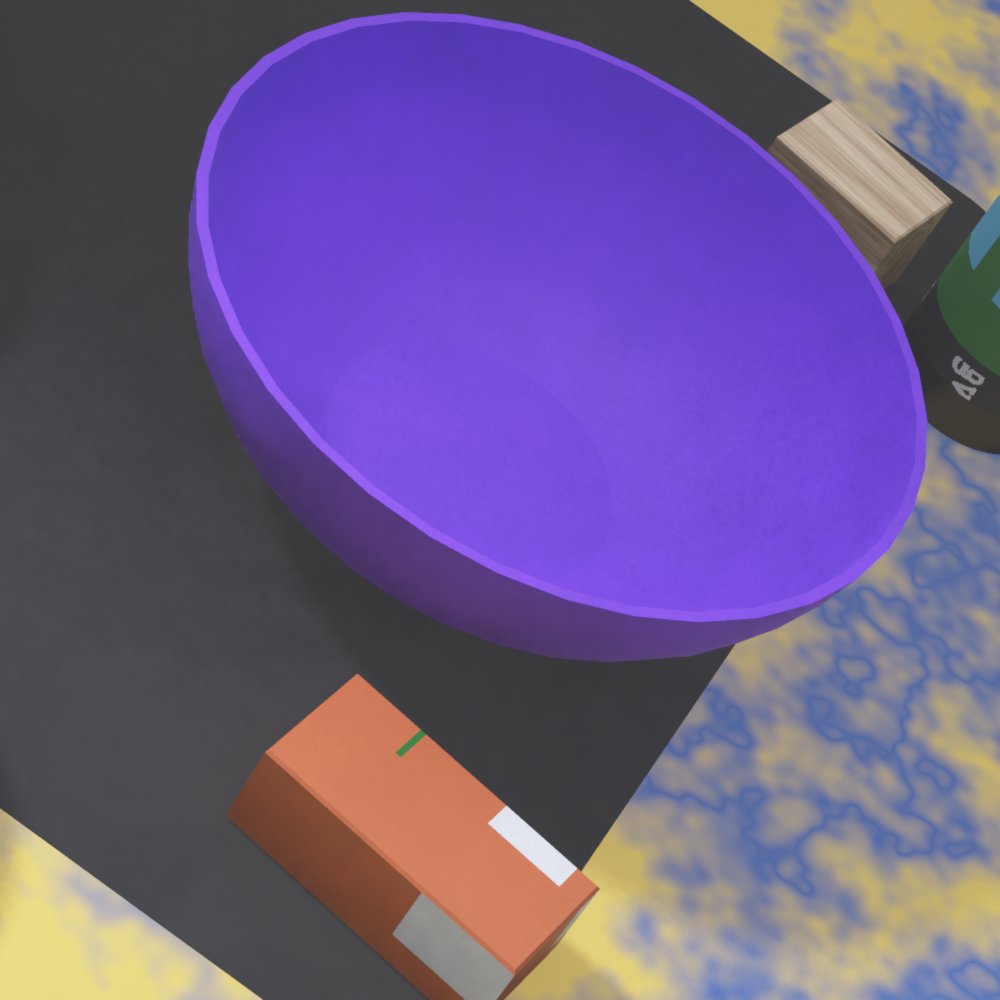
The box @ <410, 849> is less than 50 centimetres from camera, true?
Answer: No
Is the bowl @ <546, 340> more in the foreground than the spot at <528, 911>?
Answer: No
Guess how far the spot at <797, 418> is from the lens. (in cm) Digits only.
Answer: 97.0
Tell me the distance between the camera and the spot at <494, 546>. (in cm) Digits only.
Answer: 93.7
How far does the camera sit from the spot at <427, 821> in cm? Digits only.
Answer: 83.8
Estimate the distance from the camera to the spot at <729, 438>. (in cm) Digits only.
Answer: 97.6
